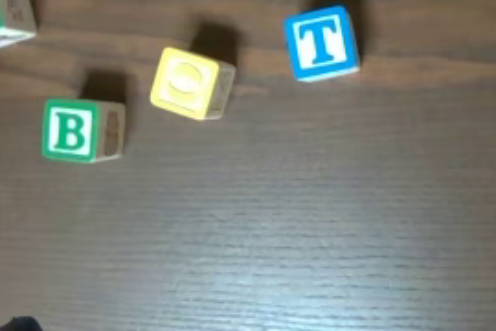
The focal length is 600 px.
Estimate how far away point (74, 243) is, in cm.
33.9
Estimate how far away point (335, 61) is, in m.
0.282
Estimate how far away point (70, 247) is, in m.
0.339
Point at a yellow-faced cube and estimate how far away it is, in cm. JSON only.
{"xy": [193, 78], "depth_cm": 29.4}
